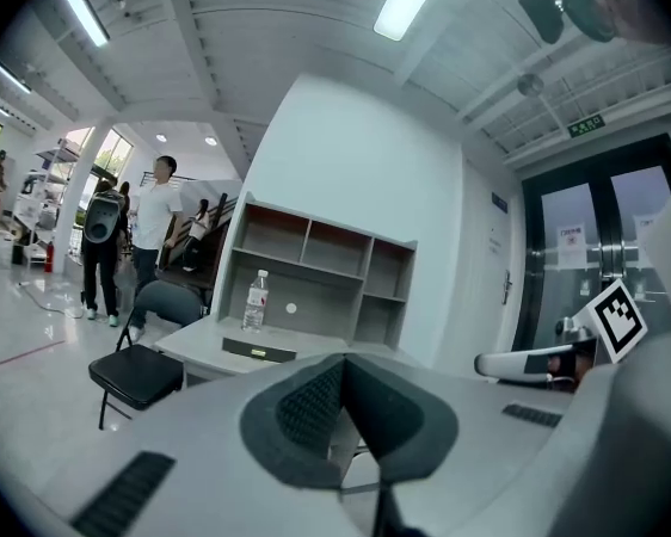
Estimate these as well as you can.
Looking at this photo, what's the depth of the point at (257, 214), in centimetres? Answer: 83.3cm
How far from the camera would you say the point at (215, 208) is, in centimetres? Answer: 457.9cm
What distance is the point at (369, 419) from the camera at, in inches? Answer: 3.0in
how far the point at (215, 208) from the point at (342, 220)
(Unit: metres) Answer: 5.294m
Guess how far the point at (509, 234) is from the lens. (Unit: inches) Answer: 53.4in
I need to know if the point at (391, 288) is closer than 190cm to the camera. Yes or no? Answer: yes
